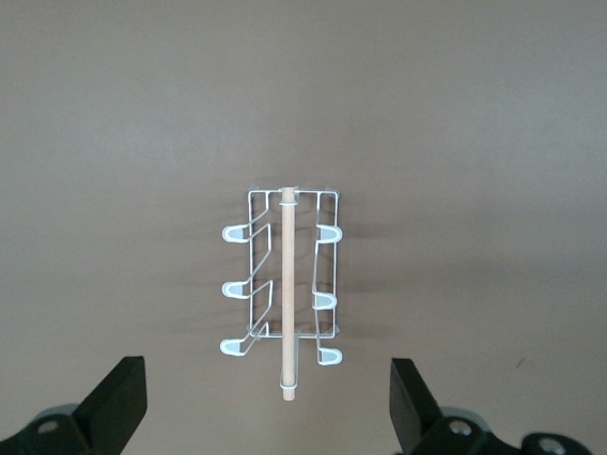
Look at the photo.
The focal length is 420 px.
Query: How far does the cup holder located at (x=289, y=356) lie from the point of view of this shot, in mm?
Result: About 476 millimeters from the camera.
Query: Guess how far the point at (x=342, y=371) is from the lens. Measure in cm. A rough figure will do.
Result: It's about 67 centimeters away.
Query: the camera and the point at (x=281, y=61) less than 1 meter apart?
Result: Yes.
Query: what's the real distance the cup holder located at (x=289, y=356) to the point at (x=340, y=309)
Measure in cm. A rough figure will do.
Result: Roughly 19 centimeters.
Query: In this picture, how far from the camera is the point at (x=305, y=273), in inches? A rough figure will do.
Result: Looks like 25 inches.
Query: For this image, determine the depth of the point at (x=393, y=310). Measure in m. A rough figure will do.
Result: It's about 0.65 meters away.
